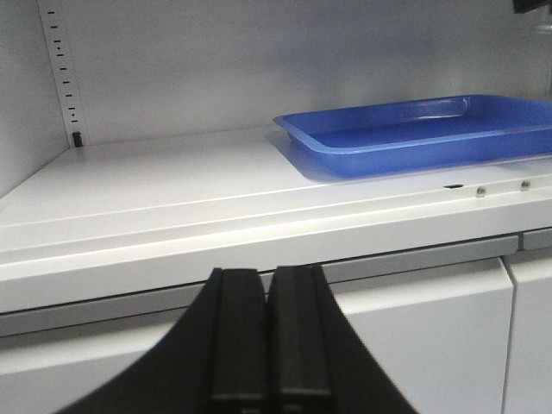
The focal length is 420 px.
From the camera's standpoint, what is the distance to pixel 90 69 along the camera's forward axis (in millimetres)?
666

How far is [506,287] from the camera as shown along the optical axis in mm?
355

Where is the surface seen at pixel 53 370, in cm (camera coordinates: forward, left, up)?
(30.4, 15.0, -12.9)

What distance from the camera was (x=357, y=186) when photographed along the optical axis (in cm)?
38.3

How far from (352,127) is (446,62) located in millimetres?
273

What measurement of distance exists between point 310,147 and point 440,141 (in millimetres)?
118

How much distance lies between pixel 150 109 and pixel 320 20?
0.315 m

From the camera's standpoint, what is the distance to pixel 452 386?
37.1 centimetres

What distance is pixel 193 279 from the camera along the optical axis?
30.5 centimetres

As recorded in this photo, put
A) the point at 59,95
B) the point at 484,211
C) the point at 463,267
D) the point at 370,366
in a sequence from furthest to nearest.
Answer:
the point at 59,95, the point at 463,267, the point at 484,211, the point at 370,366

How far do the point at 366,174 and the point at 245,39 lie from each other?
392mm

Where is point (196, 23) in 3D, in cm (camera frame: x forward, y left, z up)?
(67.6, 11.1, 26.0)

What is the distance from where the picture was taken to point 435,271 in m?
0.355

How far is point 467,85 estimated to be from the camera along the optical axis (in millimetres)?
782

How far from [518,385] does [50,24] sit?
73.6cm

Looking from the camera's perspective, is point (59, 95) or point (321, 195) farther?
point (59, 95)

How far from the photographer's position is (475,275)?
35.5 centimetres

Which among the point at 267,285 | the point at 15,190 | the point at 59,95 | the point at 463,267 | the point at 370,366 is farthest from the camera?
the point at 59,95

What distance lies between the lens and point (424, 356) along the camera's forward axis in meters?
0.358

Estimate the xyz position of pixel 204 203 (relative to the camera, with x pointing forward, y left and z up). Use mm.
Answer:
(376, 54, -13)

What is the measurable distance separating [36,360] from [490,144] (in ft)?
1.372

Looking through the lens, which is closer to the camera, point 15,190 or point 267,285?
point 267,285

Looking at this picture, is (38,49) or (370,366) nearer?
(370,366)
